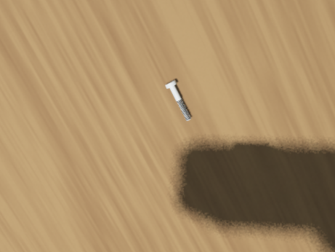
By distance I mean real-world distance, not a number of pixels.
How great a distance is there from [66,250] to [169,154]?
8.8cm

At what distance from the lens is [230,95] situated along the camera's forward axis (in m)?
0.202

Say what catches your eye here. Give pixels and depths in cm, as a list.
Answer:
- bolt [178,98]: 20.0 cm

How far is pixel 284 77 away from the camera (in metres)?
0.198

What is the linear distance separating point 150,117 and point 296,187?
85mm

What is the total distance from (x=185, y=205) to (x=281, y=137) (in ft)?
0.206

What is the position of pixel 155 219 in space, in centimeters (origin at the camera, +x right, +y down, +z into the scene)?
(-0.7, 5.3, 22.4)

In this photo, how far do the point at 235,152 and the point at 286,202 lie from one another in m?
0.039

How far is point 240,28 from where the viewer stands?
7.61 inches

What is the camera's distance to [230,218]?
8.67 inches

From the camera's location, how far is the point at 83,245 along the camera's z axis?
23.2 centimetres

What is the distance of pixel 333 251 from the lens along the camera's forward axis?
0.726 feet

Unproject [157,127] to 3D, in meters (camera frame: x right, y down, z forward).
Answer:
(-0.005, 0.001, 0.209)

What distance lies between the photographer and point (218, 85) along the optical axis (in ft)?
0.660

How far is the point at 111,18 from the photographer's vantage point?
19.6 cm
